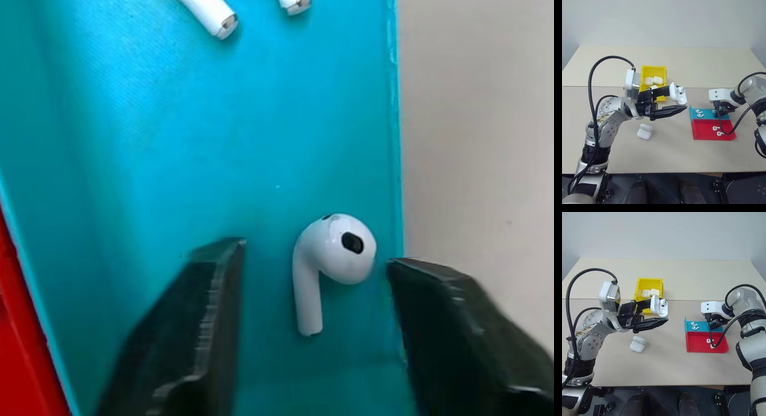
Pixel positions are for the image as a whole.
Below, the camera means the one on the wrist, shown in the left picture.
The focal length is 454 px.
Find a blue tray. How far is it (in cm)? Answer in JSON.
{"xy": [155, 136], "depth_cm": 10.3}
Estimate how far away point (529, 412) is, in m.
0.063
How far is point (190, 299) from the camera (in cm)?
7.2
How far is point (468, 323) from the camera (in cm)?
7.0
